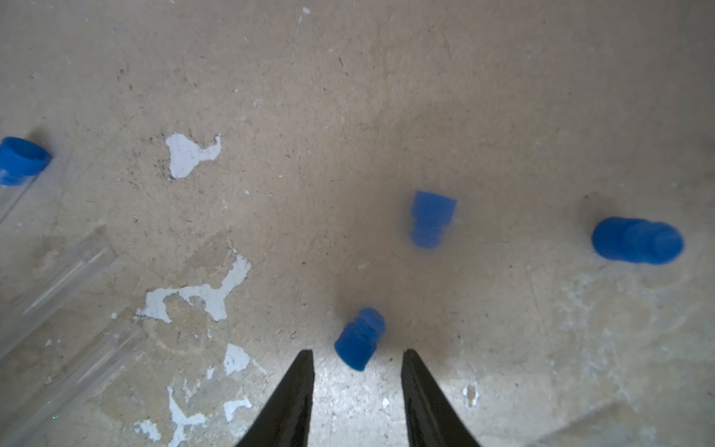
**Question:** Tell me if the blue stopper at column 639, row 241 is further right than the fingers.
A: Yes B: No
**Answer:** A

**Question:** what depth is the bare tube at column 115, row 349 at
A: 132mm B: 218mm
**Answer:** A

**Question:** Does the end effector need a leftward or rightward shift to align with the bare tube at column 115, row 349?
A: left B: right
**Answer:** A

**Question:** How far does the arm still need to advance before the fingertips are even with the blue stopper at column 639, row 241? I need it in millimetres.
**Answer:** 13mm

